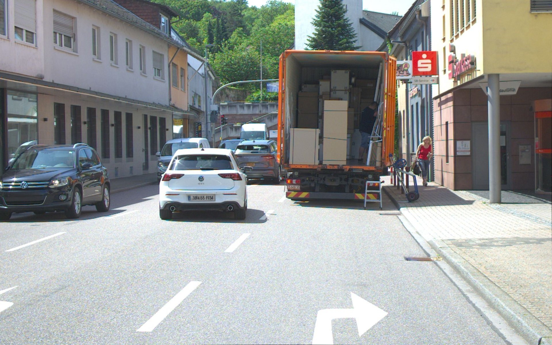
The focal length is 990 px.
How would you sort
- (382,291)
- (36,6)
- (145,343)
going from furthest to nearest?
(36,6) > (382,291) > (145,343)

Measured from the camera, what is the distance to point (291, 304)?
9.81 meters

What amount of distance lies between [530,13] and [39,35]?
1629 centimetres

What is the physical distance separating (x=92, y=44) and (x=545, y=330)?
3156 cm

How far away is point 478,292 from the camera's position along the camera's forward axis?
35.1 ft

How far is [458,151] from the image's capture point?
30672mm

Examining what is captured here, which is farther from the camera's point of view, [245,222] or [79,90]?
[79,90]

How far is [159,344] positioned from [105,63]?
32279mm

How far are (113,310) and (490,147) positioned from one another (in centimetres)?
2187

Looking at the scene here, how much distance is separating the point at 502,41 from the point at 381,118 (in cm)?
460

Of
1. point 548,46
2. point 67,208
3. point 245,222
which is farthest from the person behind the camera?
point 548,46

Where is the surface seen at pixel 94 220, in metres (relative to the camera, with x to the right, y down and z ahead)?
(-3.69, 1.06, 20.27)

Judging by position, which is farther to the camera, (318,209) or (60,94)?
(60,94)

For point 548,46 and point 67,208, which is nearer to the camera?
point 67,208

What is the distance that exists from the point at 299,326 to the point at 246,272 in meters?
3.73

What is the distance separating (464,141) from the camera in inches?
1153

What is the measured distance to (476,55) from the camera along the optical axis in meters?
26.1

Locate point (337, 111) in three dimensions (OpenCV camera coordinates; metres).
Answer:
(1.59, -1.44, 24.75)

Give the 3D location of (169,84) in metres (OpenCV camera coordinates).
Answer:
(-5.32, -4.24, 50.01)

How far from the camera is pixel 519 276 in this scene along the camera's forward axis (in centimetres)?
1106

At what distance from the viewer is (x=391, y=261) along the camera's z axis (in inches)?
529

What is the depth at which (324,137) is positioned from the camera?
24799 mm

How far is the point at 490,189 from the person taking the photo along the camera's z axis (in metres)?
29.2
